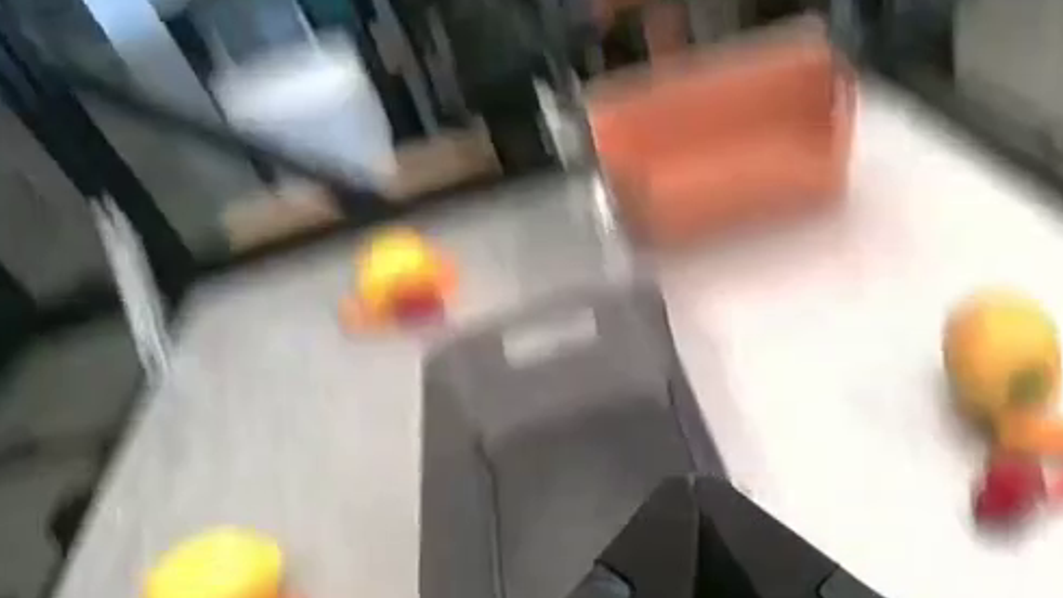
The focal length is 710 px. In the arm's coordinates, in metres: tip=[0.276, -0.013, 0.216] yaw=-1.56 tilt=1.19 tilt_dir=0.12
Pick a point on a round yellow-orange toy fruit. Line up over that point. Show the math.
Round yellow-orange toy fruit: pixel (211, 586)
Where the gripper would land: below the image
Offset right in the image ≈ -0.279 m
Offset up in the image ≈ 0.123 m
Image right, in the arm's axes = (cos(yaw), sin(yaw)) = (cos(-1.56), sin(-1.56)) = (0.011, -1.000)
Image up, in the arm's axes = (-sin(yaw), cos(yaw)) = (1.000, 0.011)
Move = offset right × image right + offset up × image up = -0.279 × (0.011, -1.000) + 0.123 × (1.000, 0.011) = (0.120, 0.280) m
New position = tip + move = (0.276, -0.013) + (0.120, 0.280) = (0.396, 0.267) m
Length of the move = √(0.120² + 0.280²) = 0.305 m
Already lined up (within 0.02 m)? 0.305 ≥ 0.02, so no
